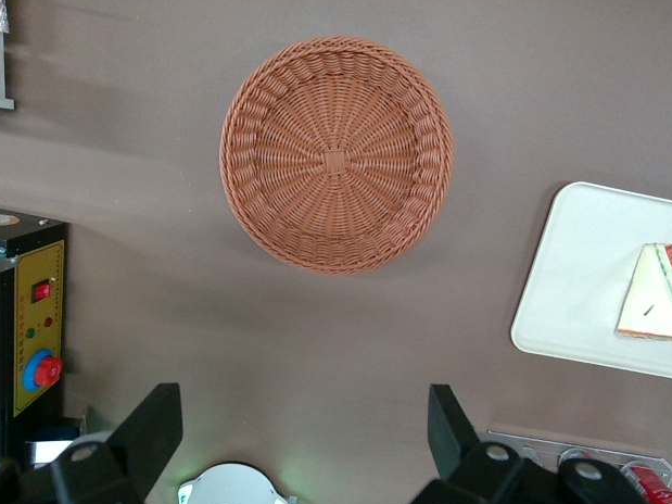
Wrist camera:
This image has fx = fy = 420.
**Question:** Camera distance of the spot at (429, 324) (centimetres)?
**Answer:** about 64.6 cm

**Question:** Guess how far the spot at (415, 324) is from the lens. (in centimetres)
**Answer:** about 64.7 cm

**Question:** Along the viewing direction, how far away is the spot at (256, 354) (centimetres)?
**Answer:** about 66.2 cm

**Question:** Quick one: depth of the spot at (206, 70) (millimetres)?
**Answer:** about 559 mm

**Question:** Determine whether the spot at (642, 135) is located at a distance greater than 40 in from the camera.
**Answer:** no

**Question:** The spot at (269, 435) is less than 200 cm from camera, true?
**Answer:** yes

